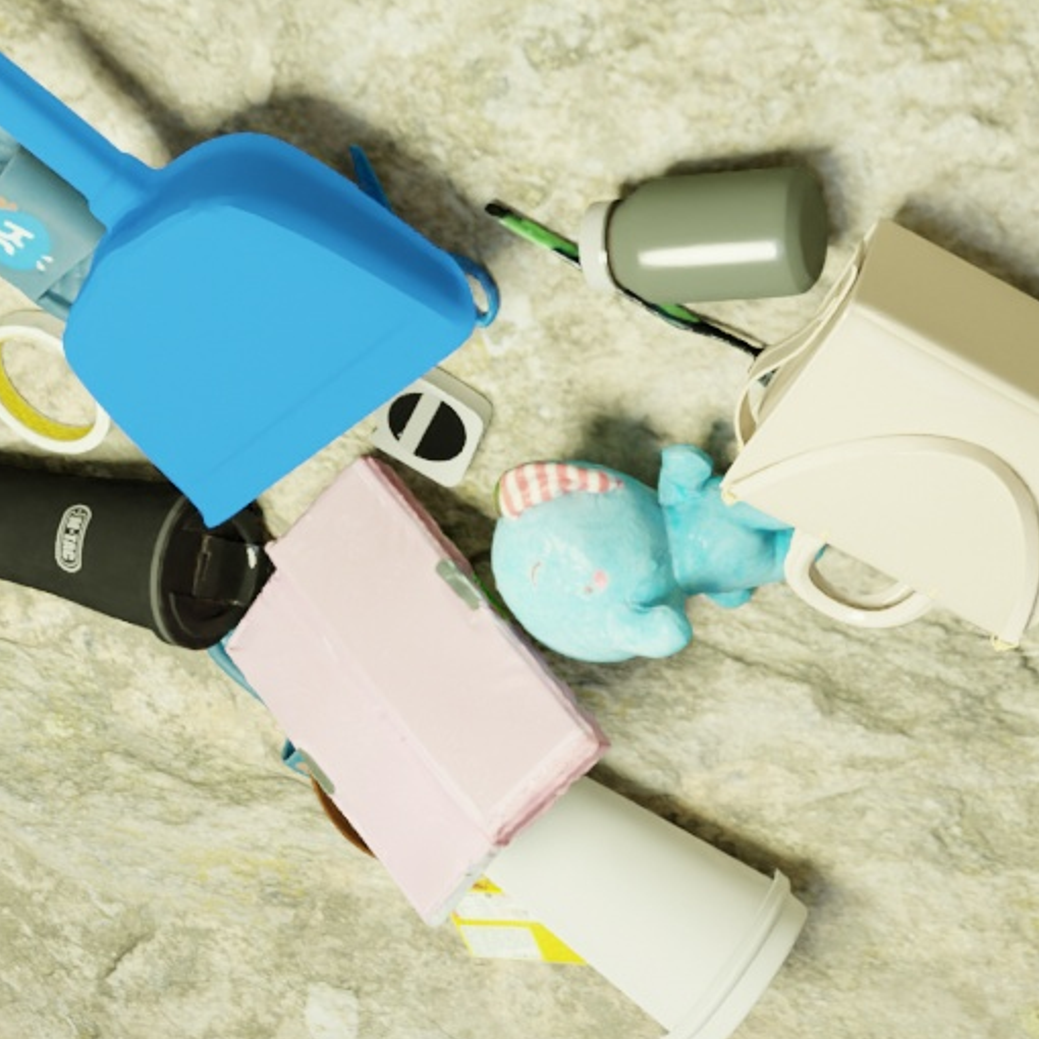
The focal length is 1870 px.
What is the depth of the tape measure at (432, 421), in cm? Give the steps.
Endpoints: (374, 414), (469, 467)
Actual span ≈ 6.2 cm
Apparent span = √((469 - 374)² + (467 - 414)²) = 109 px
Distance = focal length × actual span / apparent span = 1870 × 6.2 / 109 = 106.4 cm
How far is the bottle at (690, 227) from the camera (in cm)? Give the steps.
Endpoints: (579, 247), (831, 229)
Actual span ≈ 11.9 cm
Apparent span = √((831 - 579)² + (247 - 229)²) = 253 px
Distance = focal length × actual span / apparent span = 1870 × 11.9 / 253 = 88.0 cm
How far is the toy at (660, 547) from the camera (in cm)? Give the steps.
Endpoints: (490, 549), (789, 549)
Actual span ≈ 16.2 cm
Apparent span = 789 - 490 = 299 px
Distance = focal length × actual span / apparent span = 1870 × 16.2 / 299 = 101.3 cm
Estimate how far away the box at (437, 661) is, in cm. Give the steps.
Endpoints: (283, 533), (518, 834)
Actual span ≈ 22.2 cm
Apparent span = √((518 - 283)² + (834 - 533)²) = 382 px
Distance = focal length × actual span / apparent span = 1870 × 22.2 / 382 = 108.7 cm
